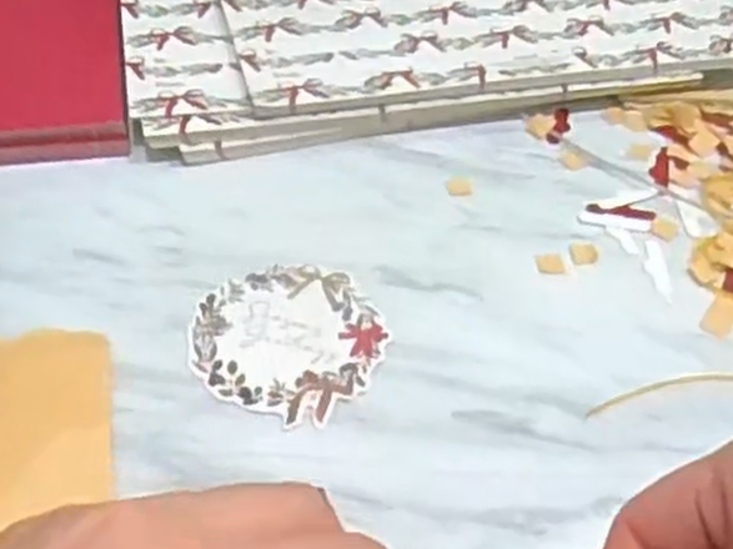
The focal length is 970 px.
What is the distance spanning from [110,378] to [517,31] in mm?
255

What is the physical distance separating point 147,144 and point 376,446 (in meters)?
0.169

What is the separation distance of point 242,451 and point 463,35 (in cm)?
23.7

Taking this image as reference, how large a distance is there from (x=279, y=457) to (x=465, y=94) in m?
0.197

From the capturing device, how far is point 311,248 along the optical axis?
38.1 cm

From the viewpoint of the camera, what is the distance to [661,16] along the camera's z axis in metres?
0.482

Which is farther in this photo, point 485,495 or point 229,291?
point 229,291

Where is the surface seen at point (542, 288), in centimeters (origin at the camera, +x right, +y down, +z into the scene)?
(6.8, 0.6, 37.3)

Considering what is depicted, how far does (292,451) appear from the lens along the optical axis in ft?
1.033

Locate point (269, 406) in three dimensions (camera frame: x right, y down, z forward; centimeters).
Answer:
(-3.2, 4.4, 32.8)

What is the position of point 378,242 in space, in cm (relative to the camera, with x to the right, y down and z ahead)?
(0.5, -1.3, 38.7)

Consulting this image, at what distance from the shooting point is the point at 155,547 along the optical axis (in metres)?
0.198

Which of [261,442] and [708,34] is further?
[708,34]

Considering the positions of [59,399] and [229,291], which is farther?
[229,291]

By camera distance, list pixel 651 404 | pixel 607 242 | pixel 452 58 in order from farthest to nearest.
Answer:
1. pixel 452 58
2. pixel 607 242
3. pixel 651 404

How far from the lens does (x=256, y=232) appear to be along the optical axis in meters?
0.387

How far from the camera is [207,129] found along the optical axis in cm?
41.1

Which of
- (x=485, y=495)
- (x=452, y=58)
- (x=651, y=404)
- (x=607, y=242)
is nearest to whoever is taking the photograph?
(x=485, y=495)

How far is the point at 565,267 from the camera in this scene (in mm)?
382

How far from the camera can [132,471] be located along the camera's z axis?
12.10 inches

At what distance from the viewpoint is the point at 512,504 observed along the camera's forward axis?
0.305 meters

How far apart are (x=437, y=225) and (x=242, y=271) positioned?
0.269 feet

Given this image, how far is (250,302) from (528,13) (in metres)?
0.219
